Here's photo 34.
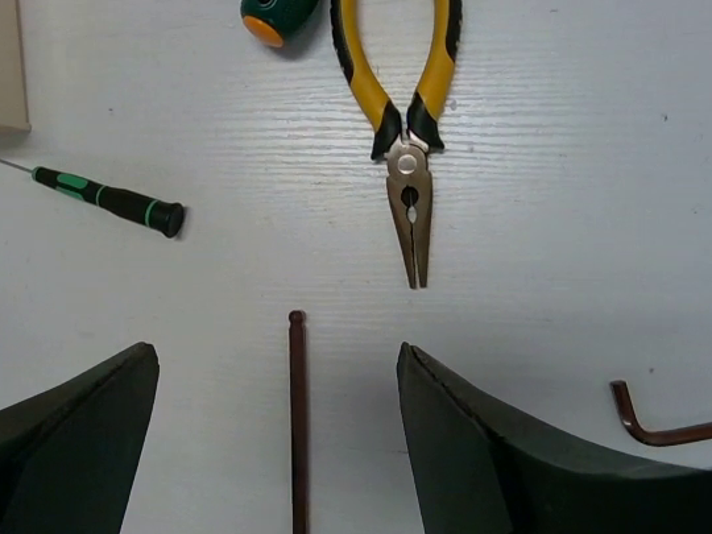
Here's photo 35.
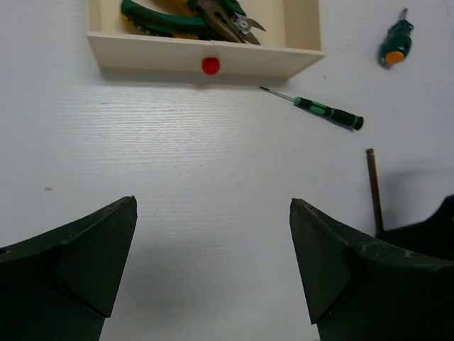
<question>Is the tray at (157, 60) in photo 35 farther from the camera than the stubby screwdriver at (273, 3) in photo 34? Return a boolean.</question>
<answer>True</answer>
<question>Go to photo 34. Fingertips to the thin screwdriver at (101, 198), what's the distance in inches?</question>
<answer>7.4 in.</answer>
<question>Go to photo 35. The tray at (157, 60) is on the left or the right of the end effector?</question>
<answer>Left.</answer>
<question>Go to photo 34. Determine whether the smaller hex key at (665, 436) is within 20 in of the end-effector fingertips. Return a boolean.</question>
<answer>True</answer>
